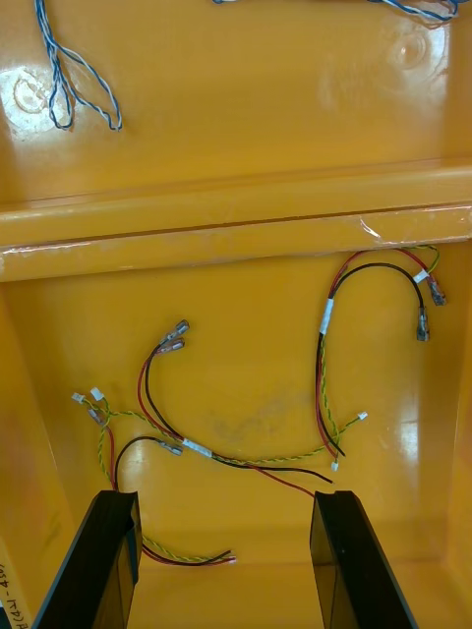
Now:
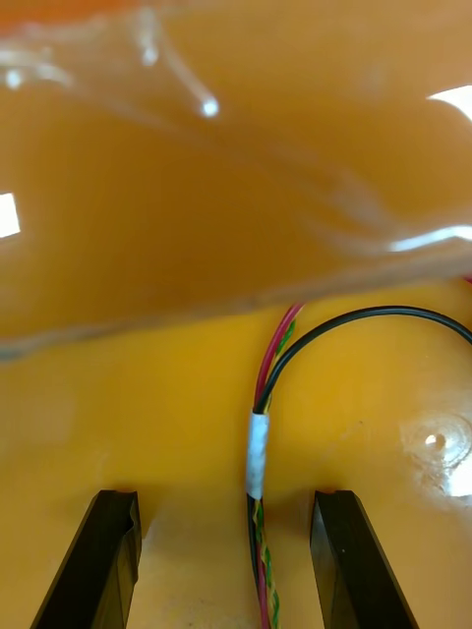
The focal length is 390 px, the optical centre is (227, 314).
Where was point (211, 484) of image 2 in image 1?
[306, 327]
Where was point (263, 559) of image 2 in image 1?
[322, 361]
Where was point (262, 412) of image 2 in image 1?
[332, 298]
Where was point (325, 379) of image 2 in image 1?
[356, 288]
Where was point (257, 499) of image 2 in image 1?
[323, 334]
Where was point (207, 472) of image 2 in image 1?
[306, 322]
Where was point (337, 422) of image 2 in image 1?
[359, 306]
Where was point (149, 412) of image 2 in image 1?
[288, 295]
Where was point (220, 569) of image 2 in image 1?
[303, 367]
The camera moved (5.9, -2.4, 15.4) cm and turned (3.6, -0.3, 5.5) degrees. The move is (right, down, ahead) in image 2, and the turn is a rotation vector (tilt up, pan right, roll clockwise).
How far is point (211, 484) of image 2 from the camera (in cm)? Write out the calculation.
Same point in image 1: (306, 327)
Lens distortion: small
Without the rotation = (306, 327) rotated by (-3.6, 0.3, -5.5) degrees = (310, 344)
Parallax in y = 344 − 484 = -140 px
Pixels from centre = 344 − 314 = 30 px
Depth = (focal length × move down − pixels from centre × move ahead) ÷ parallax = (390 × (-2.4) − 30 × 15.4) ÷ (-140) = (-936 − 462) ÷ (-140) = -1398 ÷ (-140) = 10.0 cm
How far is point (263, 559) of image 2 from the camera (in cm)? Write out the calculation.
Same point in image 1: (322, 361)
Lens distortion: small
Without the rotation = (322, 361) rotated by (-3.6, 0.3, -5.5) degrees = (330, 377)
Parallax in y = 377 − 559 = -182 px
Pixels from centre = 377 − 314 = 63 px
Depth = (focal length × move down − pixels from centre × move ahead) ÷ parallax = (390 × (-2.4) − 63 × 15.4) ÷ (-182) = (-936 − 970.2) ÷ (-182) = -1906.2 ÷ (-182) = 10.5 cm
